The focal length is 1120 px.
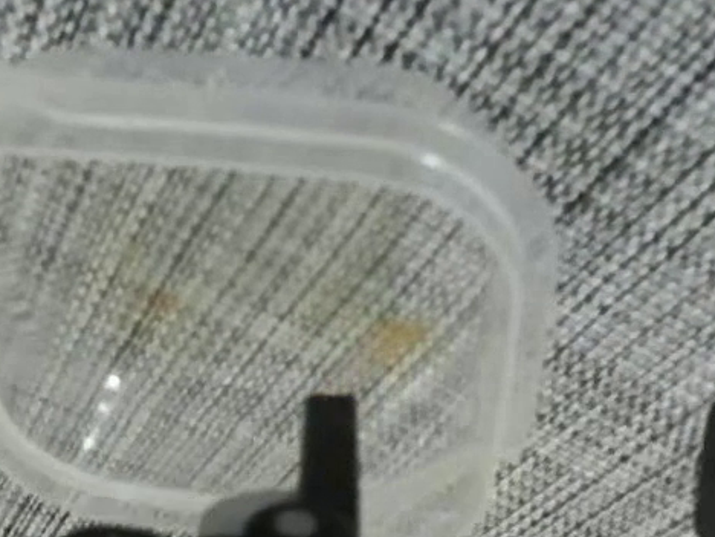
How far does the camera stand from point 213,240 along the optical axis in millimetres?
192

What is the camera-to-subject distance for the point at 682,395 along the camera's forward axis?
0.20 metres

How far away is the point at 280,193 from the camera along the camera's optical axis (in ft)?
0.60

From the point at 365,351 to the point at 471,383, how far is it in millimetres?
21

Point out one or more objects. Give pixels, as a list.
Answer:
- small clear square container (234, 294)

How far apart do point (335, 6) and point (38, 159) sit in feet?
0.19

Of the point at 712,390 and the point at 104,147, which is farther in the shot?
the point at 712,390

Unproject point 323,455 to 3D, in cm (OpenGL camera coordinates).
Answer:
(-0.4, -2.4, -14.1)

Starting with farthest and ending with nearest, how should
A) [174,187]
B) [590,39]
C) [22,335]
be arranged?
[22,335] → [174,187] → [590,39]

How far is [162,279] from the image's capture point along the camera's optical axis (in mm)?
200

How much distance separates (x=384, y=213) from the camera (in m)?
0.18

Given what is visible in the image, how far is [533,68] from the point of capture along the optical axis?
16.1cm

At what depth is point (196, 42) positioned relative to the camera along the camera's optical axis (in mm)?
165

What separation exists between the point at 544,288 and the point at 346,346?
0.128 feet

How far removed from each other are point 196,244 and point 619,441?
9.0 centimetres

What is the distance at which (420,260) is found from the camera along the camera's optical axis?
0.19 metres

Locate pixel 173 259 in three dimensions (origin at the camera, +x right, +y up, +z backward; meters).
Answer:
(-0.032, 0.002, -0.196)

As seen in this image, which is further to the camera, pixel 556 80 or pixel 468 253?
pixel 468 253
